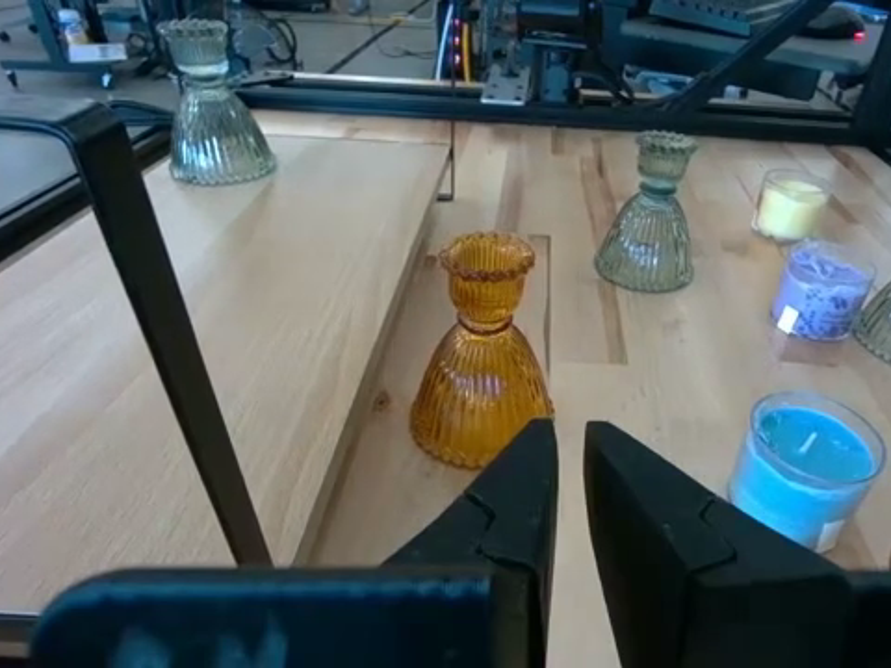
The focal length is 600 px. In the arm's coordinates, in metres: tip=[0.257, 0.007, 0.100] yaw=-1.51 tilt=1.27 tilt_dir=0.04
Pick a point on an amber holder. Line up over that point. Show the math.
Amber holder: at (477, 362)
Spot straight below the gripper: (545, 633)
Offset right in the image ~ -0.023 m
Offset up in the image ~ 0.121 m
Image right, in the arm's axes = (cos(yaw), sin(yaw)) = (cos(-1.51), sin(-1.51)) = (0.061, -0.998)
Image up, in the arm's axes = (-sin(yaw), cos(yaw)) = (0.998, 0.061)
Move = offset right * image right + offset up * image up = -0.023 * (0.061, -0.998) + 0.121 * (0.998, 0.061) = (0.119, 0.030) m
Target = tip + move = (0.257, 0.007) + (0.119, 0.030) = (0.376, 0.037) m
Distance to move = sqrt(0.119**2 + 0.030**2) = 0.123 m
Lined up before moving (within 0.02 m)? 0.123 >= 0.02, so no
